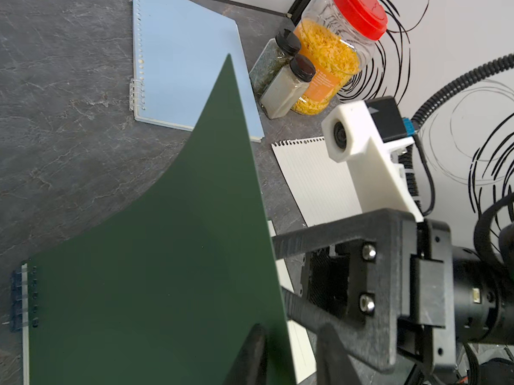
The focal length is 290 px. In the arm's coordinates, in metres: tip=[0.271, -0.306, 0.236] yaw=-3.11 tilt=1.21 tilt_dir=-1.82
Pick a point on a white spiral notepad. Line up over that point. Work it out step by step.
White spiral notepad: pixel (320, 182)
Spot straight below the gripper: (138, 375)
Gap right in the picture: about 0.218 m
Gap up in the picture: about 0.272 m
Picture right, in the arm's axes = (cos(yaw), sin(yaw)) = (cos(-3.11), sin(-3.11)) = (-1.000, -0.032)
Picture up, in the arm's axes = (-sin(yaw), cos(yaw)) = (0.032, -1.000)
Move = gap right * picture right + gap up * picture up = 0.218 * (-1.000, -0.032) + 0.272 * (0.032, -1.000) = (-0.209, -0.279) m
Goal = tip + move = (0.271, -0.306) + (-0.209, -0.279) = (0.062, -0.585) m
Length of the move = sqrt((-0.209)^2 + (-0.279)^2) = 0.349 m
Lined up before the move (within 0.02 m)? 0.349 >= 0.02, so no
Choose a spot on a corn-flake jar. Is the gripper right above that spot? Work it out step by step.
Corn-flake jar: pixel (340, 29)
Spot straight below the gripper: (138, 375)
Gap right in the picture: about 0.134 m
Gap up in the picture: about 0.418 m
Picture right, in the arm's axes = (cos(yaw), sin(yaw)) = (cos(-3.11), sin(-3.11)) = (-1.000, -0.032)
Picture up, in the arm's axes = (-sin(yaw), cos(yaw)) = (0.032, -1.000)
Move = gap right * picture right + gap up * picture up = 0.134 * (-1.000, -0.032) + 0.418 * (0.032, -1.000) = (-0.121, -0.422) m
Goal = tip + move = (0.271, -0.306) + (-0.121, -0.422) = (0.150, -0.728) m
Length of the move = sqrt((-0.121)^2 + (-0.422)^2) = 0.439 m
Lined up (within 0.02 m)? 0.439 >= 0.02, so no
